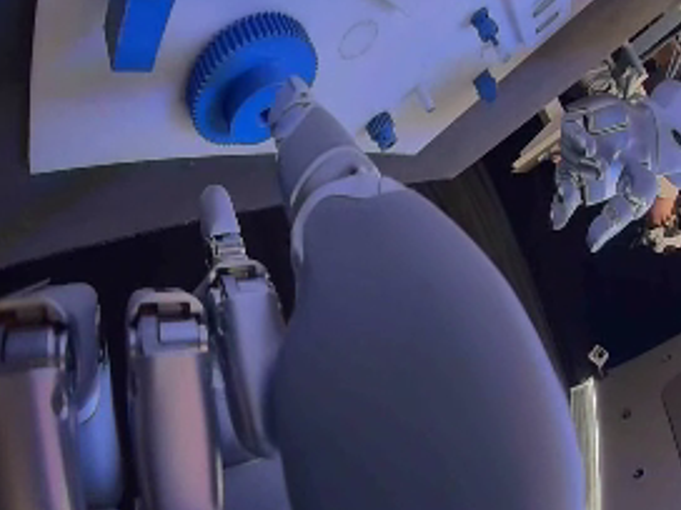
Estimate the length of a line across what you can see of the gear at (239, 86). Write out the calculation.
True size ≈ 5.6 cm
Edges: (202, 137), (292, 17)
Size in pixels = √((292 − 202)² + (137 − 17)²) = 150 px
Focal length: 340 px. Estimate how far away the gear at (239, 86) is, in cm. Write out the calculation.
Depth = focal length × true size ÷ size in pixels = 340 × 5.6 ÷ 150 = 12.7 cm
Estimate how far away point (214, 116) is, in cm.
13.6
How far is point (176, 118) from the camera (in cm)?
14.5
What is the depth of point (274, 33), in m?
0.118
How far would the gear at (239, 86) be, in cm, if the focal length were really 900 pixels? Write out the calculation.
Depth = focal length × true size ÷ size in pixels = 900 × 5.6 ÷ 150 = 33.6 cm
